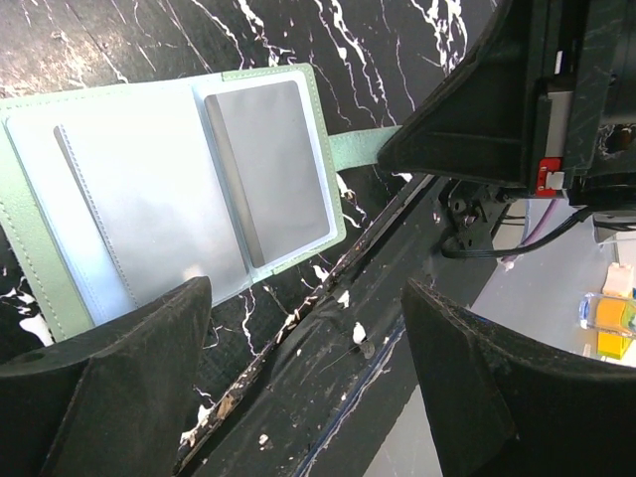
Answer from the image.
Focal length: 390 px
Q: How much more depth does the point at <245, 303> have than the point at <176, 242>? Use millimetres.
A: approx. 38 mm
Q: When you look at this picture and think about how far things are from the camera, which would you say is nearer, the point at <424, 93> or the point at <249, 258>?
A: the point at <249, 258>
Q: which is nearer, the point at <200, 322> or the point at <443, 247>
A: the point at <200, 322>
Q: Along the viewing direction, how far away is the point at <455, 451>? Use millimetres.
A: approx. 97 mm
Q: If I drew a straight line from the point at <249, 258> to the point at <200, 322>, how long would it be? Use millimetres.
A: approx. 62 mm
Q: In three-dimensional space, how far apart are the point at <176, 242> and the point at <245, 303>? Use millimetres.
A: approx. 55 mm
